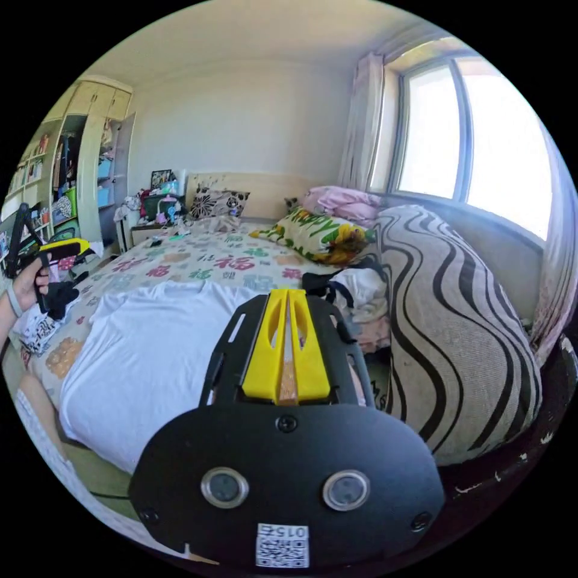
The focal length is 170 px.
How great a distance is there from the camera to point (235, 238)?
1.303 meters

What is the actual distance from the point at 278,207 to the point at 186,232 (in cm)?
112.8

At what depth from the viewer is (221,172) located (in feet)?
5.493

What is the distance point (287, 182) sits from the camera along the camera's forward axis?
1.833m

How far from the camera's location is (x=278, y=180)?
180.8 centimetres

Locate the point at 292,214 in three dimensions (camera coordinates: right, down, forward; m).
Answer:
(0.019, -0.725, 1.459)

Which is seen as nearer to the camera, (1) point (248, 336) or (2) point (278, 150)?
(1) point (248, 336)

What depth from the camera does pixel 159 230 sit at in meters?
1.435

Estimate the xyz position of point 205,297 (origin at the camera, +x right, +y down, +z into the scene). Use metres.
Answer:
(-0.328, 0.015, 0.599)

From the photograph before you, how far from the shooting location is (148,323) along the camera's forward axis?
1.439ft

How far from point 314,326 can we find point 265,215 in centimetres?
213.2

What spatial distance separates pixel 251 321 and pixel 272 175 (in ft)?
7.349

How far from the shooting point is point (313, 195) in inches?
49.37

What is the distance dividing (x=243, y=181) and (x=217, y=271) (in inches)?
62.90

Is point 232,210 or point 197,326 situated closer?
point 197,326

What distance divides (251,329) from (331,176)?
7.943ft

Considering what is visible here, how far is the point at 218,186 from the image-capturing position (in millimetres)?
1729

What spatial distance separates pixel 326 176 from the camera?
6.123ft

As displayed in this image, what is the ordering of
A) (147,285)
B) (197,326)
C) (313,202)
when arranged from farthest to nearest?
(313,202)
(147,285)
(197,326)

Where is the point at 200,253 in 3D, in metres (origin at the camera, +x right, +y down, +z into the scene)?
(-0.583, -0.260, 0.982)

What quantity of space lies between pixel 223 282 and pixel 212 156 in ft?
6.629

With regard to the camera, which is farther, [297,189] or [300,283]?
[297,189]

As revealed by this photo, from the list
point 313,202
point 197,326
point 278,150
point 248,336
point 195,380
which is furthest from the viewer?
point 278,150
